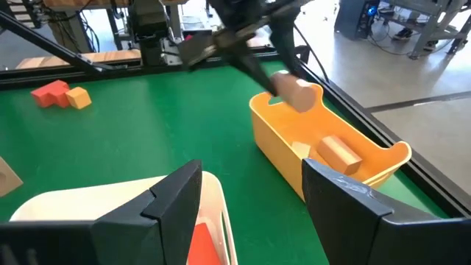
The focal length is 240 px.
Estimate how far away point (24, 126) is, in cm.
43.5
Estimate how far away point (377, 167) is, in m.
0.33
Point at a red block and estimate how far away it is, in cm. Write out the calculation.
Pixel: (49, 94)
Edges: (32, 93), (65, 93)
Apparent size = 65 - 32 = 33 px
Physical size ≈ 6.4 cm
Depth = focal length × physical size / apparent size = 240 × 6.4 / 33 = 46.5 cm
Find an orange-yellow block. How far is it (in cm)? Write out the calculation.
Pixel: (77, 94)
Edges: (73, 88), (83, 107)
Apparent size = √((83 - 73)² + (107 - 88)²) = 21 px
Physical size ≈ 4.3 cm
Depth = focal length × physical size / apparent size = 240 × 4.3 / 21 = 49.1 cm
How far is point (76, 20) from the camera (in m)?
1.39
